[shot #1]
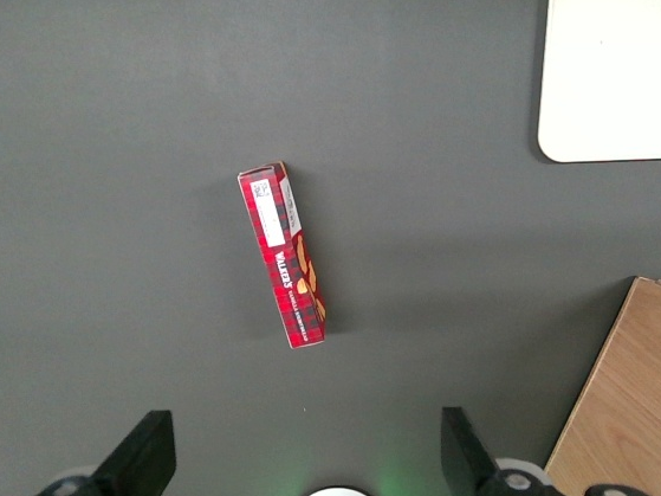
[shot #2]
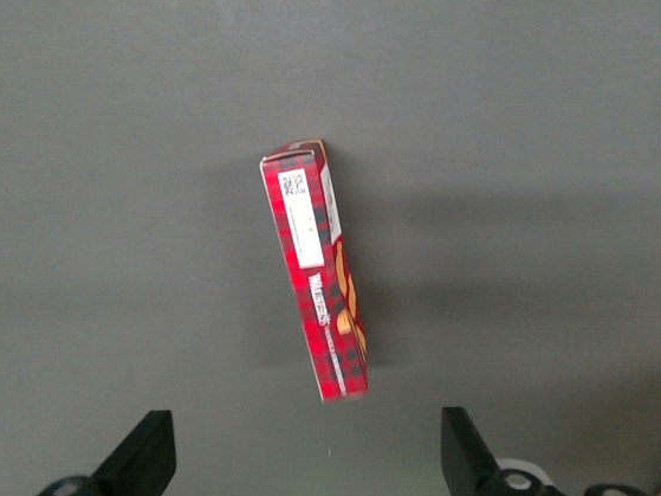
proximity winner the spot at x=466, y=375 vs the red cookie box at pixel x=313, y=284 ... The red cookie box at pixel x=313, y=284
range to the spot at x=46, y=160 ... 45.1 cm
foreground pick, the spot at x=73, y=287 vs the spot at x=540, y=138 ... The spot at x=540, y=138
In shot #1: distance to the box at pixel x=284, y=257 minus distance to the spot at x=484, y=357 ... -12.3 cm
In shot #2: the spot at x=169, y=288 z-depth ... 48.8 cm
